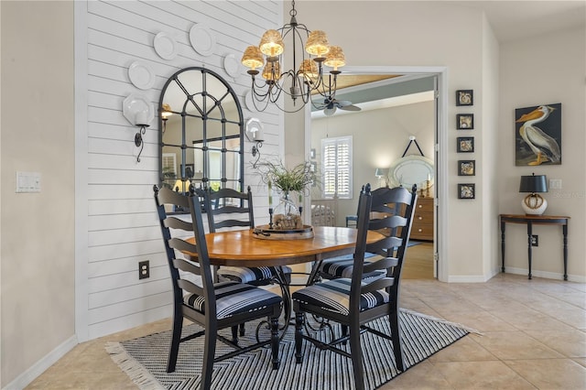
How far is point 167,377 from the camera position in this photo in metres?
2.03

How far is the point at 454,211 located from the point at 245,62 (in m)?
2.79

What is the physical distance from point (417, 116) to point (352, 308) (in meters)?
6.65

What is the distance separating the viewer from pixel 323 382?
1.96 m

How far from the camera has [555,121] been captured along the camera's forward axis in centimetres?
422

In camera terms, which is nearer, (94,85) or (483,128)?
(94,85)

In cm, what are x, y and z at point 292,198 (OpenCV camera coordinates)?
(0, 3, 386)

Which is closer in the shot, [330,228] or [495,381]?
[495,381]

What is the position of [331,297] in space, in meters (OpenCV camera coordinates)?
(0.20, 0.52, 1.92)

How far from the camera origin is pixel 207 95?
10.7ft

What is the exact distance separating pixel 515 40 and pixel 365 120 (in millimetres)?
4045

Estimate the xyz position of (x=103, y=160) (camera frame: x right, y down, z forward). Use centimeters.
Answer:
(-132, -24, 263)

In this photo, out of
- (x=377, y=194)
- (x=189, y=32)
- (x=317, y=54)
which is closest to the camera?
(x=377, y=194)

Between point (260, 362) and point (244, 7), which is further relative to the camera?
point (244, 7)

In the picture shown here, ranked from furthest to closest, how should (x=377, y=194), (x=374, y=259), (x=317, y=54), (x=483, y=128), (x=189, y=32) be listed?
(x=374, y=259) → (x=483, y=128) → (x=189, y=32) → (x=317, y=54) → (x=377, y=194)

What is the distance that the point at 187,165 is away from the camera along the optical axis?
3.12 meters

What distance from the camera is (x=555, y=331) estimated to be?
105 inches

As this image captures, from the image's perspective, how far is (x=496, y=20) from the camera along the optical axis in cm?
409

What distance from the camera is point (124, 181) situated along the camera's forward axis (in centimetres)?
274

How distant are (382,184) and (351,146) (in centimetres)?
117

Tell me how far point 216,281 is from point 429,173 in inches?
235

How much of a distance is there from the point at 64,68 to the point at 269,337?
2196 millimetres

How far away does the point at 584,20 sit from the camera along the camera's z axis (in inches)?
158
